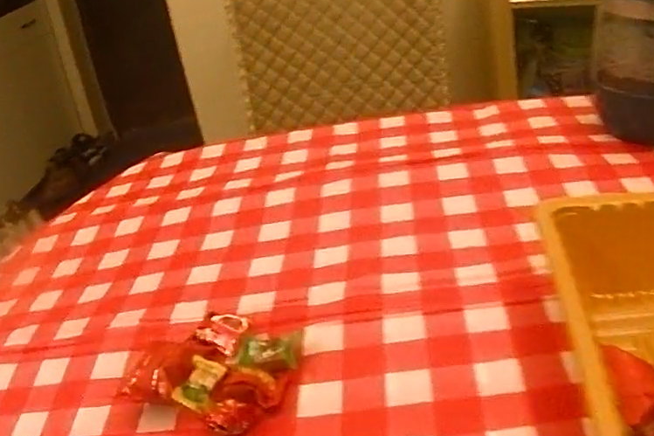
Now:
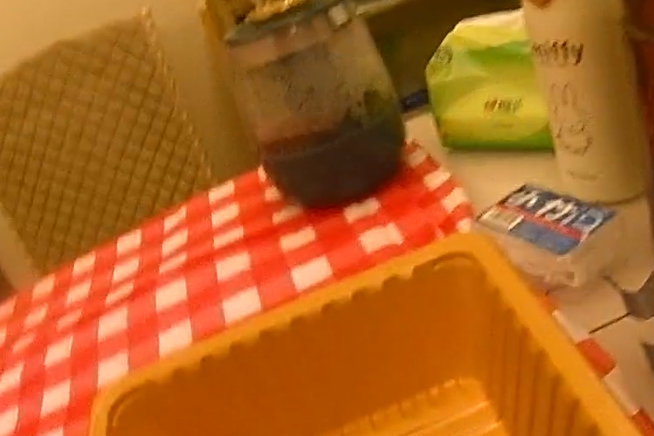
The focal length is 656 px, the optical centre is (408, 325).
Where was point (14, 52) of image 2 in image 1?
out of view
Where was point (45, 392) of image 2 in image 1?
[383, 207]
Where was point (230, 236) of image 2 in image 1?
[554, 139]
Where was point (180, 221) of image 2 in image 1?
[493, 115]
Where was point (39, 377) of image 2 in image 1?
[371, 194]
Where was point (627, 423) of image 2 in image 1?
out of view
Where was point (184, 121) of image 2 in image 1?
[438, 37]
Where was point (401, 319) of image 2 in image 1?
out of view
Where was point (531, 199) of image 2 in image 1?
out of view
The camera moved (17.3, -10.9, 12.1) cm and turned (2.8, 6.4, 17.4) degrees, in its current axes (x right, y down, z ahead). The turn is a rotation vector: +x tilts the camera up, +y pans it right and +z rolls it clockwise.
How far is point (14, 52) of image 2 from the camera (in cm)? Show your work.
Match in image 1: out of view, so can't triangulate
Depth by eye ≈ 112.8 cm
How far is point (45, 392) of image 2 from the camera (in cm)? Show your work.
Match in image 1: (383, 207)
Lens distortion: too large to triangulate
Depth by eye ≈ 45.5 cm
